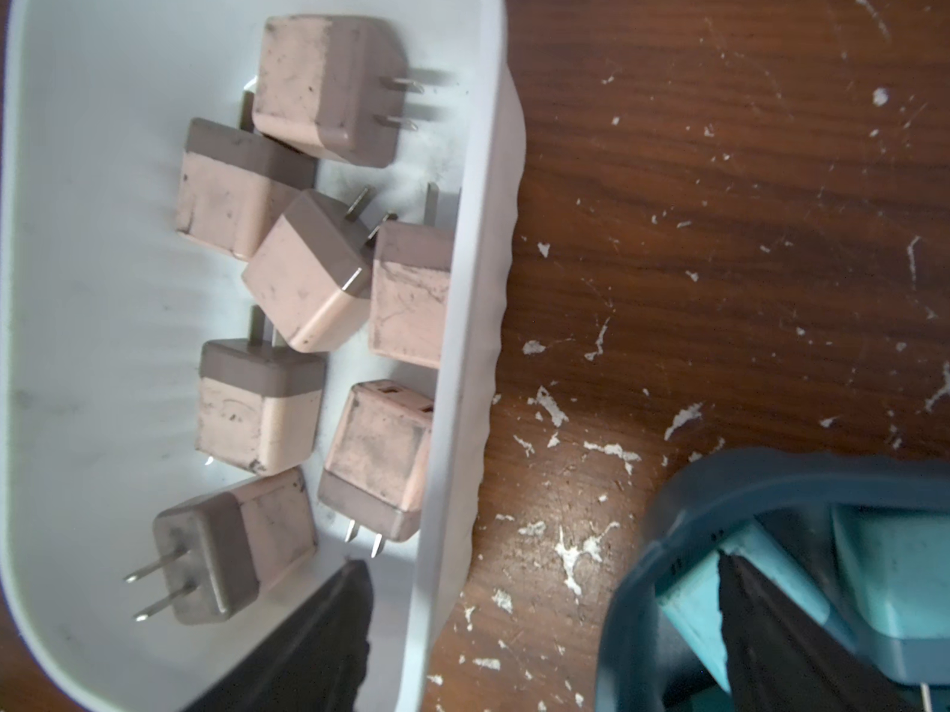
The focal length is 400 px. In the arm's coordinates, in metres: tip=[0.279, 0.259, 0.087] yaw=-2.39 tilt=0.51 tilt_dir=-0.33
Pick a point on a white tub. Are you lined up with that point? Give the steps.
White tub: pixel (114, 298)
Going straight down, the gripper lands at: (578, 487)
Error right in the picture ≈ -0.178 m
Error up in the picture ≈ 0.068 m
Picture right, in the arm's axes = (cos(yaw), sin(yaw)) = (cos(-2.39), sin(-2.39)) = (-0.731, -0.683)
Picture up, in the arm's axes = (-sin(yaw), cos(yaw)) = (0.683, -0.731)
Move = error right × picture right + error up × picture up = -0.178 × (-0.731, -0.683) + 0.068 × (0.683, -0.731) = (0.177, 0.072) m
Goal = tip + move = (0.279, 0.259) + (0.177, 0.072) = (0.456, 0.331) m
Distance to move = √(0.177² + 0.072²) = 0.191 m
Lined up (within 0.02 m)? 0.191 ≥ 0.02, so no
